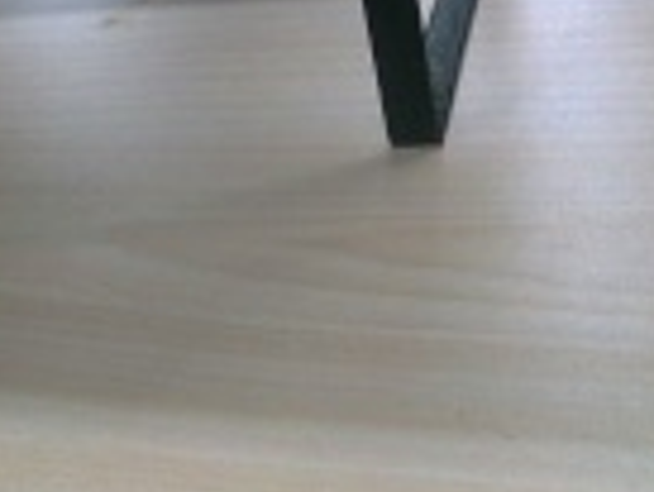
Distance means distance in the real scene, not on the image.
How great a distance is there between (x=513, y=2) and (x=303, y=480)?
0.744 ft

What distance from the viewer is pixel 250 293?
0.844 ft

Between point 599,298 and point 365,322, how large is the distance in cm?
5.2

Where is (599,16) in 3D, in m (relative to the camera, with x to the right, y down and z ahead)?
(0.093, -0.079, 0.353)

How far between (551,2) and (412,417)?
0.675 feet

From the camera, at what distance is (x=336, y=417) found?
0.219 metres

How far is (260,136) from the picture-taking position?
32.1 centimetres

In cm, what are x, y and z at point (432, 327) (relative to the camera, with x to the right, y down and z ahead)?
(2.3, 1.8, 23.7)

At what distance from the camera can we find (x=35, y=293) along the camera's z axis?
0.271 meters

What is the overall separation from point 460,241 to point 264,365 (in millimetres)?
61

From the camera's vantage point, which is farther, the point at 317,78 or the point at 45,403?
the point at 317,78

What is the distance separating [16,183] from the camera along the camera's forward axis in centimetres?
32.0

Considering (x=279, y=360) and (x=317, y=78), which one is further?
(x=317, y=78)

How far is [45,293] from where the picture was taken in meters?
0.270

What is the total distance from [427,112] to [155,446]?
0.425 ft

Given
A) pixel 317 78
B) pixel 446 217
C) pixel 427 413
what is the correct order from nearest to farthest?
1. pixel 427 413
2. pixel 446 217
3. pixel 317 78

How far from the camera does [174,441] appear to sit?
0.219 meters

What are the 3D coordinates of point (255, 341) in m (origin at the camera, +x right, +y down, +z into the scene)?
(-0.017, 0.021, 0.242)

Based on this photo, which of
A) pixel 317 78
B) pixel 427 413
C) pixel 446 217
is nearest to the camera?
pixel 427 413

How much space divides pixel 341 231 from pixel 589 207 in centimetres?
6.3

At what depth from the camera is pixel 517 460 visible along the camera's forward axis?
203 millimetres

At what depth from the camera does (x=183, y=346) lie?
0.245 metres
